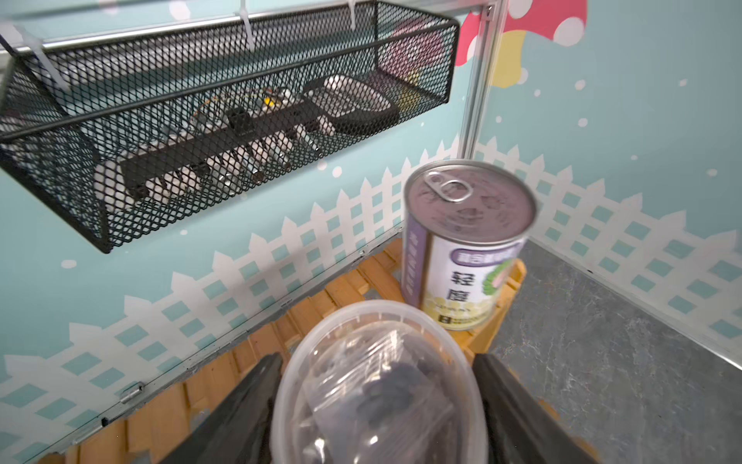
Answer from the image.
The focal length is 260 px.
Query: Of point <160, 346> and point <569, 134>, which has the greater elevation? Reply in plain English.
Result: The one that's higher is point <569, 134>.
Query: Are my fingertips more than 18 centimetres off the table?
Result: Yes
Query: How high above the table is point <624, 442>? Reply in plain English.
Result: Relative to the table, the height of point <624, 442> is 0.0 centimetres.
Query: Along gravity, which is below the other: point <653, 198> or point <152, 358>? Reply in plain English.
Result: Of point <653, 198> and point <152, 358>, point <152, 358> is lower.
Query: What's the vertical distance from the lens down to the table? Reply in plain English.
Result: The lens's height over the table is 45.8 centimetres.
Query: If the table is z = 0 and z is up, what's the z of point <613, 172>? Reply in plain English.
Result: Relative to the table, the height of point <613, 172> is 17.3 centimetres.
